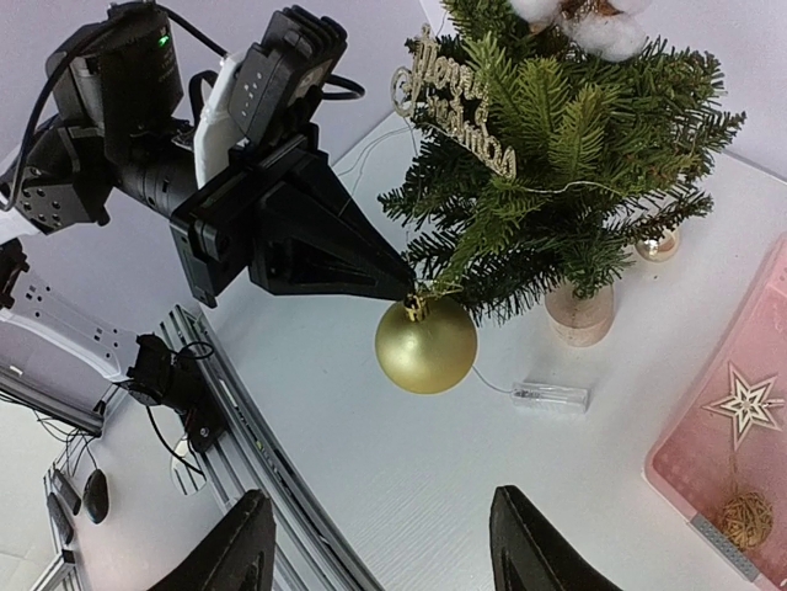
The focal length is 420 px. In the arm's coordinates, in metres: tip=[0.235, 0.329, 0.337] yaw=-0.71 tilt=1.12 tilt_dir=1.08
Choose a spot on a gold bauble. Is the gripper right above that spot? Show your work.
Gold bauble: at (427, 339)
Spot straight below the gripper: (529, 533)
Offset right in the image ≈ -0.012 m
Offset up in the image ≈ 0.092 m
Image right, in the arm's axes = (cos(yaw), sin(yaw)) = (cos(-0.71), sin(-0.71)) = (0.758, -0.652)
Image up, in the arm's axes = (-sin(yaw), cos(yaw)) = (0.652, 0.758)
Move = offset right * image right + offset up * image up = -0.012 * (0.758, -0.652) + 0.092 * (0.652, 0.758) = (0.051, 0.078) m
Goal = tip + move = (0.235, 0.329) + (0.051, 0.078) = (0.286, 0.407) m
Length of the move = sqrt(0.051^2 + 0.078^2) = 0.093 m
Lined up (within 0.02 m)? 0.093 >= 0.02, so no
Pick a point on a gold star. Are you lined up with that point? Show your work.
Gold star: at (747, 405)
Spot straight below the gripper: (529, 533)
Offset right in the image ≈ 0.244 m
Offset up in the image ≈ 0.069 m
Image right, in the arm's axes = (cos(yaw), sin(yaw)) = (cos(-0.71), sin(-0.71)) = (0.758, -0.652)
Image up, in the arm's axes = (-sin(yaw), cos(yaw)) = (0.652, 0.758)
Move = offset right * image right + offset up * image up = 0.244 * (0.758, -0.652) + 0.069 * (0.652, 0.758) = (0.230, -0.107) m
Goal = tip + move = (0.235, 0.329) + (0.230, -0.107) = (0.465, 0.222) m
Length of the move = sqrt(0.230^2 + (-0.107)^2) = 0.254 m
Lined up (within 0.02 m)? 0.254 >= 0.02, so no
